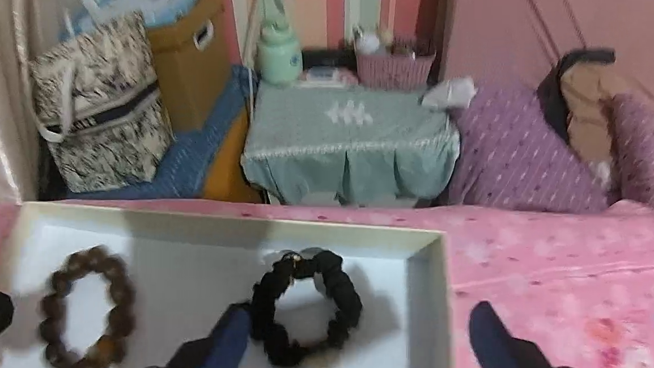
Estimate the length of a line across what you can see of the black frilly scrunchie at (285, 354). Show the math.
Physical size ≈ 5.6 cm
Edge pixels: (282, 257), (319, 352)
Size in pixels = √((319 − 282)² + (352 − 257)²) = 102 px
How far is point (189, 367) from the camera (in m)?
0.09
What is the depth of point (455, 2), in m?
0.64
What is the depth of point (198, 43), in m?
0.65
